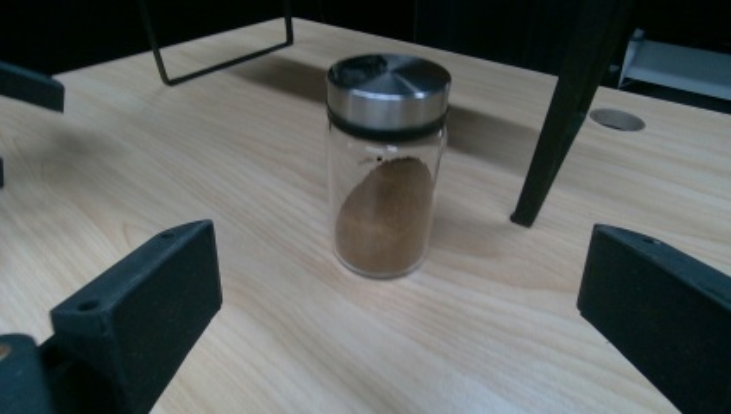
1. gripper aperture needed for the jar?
4.5 cm
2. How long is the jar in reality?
9.6 cm
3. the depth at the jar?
13.2 cm
